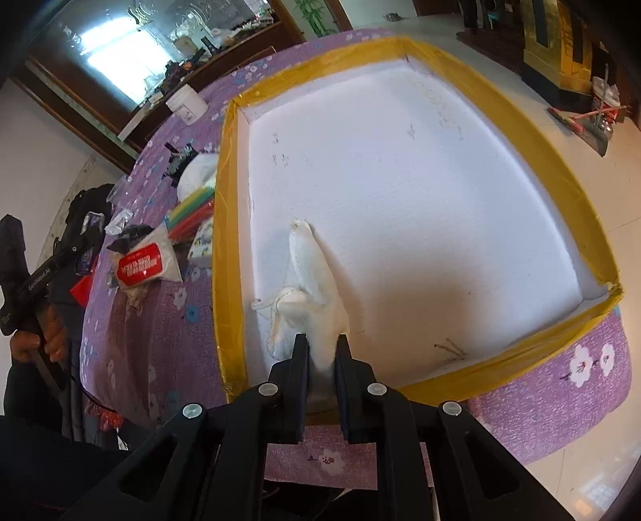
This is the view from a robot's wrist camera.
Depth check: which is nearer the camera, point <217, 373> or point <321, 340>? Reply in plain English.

The closer one is point <321, 340>.

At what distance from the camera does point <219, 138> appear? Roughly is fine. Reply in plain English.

359 mm, roughly.

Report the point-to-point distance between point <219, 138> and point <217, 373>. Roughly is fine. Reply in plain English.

About 381 mm, straight-line.

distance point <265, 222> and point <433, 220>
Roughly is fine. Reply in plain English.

Estimated: 122 mm.

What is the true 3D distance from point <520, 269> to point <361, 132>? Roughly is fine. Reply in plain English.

167 mm

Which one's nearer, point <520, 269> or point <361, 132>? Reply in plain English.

Going with point <520, 269>.

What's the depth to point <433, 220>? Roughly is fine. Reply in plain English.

I'd estimate 143 mm.

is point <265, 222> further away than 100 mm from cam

yes

